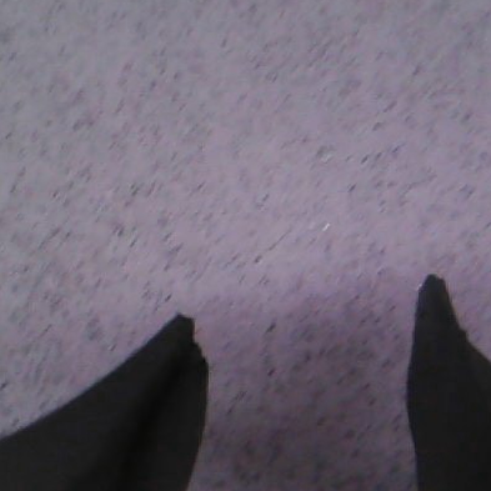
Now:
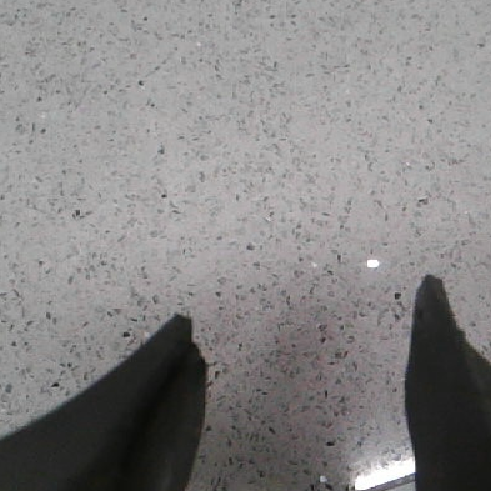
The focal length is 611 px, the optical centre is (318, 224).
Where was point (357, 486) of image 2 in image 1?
out of view
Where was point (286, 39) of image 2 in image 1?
[395, 227]
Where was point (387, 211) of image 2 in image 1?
hidden
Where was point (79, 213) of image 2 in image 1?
hidden
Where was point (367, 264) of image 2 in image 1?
hidden
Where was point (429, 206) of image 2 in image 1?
out of view
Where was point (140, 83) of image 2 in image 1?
[256, 261]
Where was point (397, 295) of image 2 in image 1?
out of view
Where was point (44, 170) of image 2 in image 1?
hidden
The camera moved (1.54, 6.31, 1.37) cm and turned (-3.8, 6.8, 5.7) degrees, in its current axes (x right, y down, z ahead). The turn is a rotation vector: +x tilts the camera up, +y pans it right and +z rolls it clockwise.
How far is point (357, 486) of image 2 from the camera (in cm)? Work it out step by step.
Match in image 1: out of view, so can't triangulate
Depth by eye ~ 21.2 cm
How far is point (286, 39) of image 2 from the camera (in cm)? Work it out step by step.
Match in image 1: (395, 227)
Lens distortion: small
Corrected for the turn = (395, 227) rotated by (3.8, -6.8, -5.7) degrees = (320, 183)
Parallax in y = 183 - 39 = 144 px
Pixels from centre = 183 - 224 = -41 px
Depth = (focal length * move down - pixels from centre * move ahead) / parallax = (611 * 6.31 - (-41) * 1.37) / 144 = (3855.41 - (-56.17)) / 144 = 3911.58 / 144 = 27.2 cm
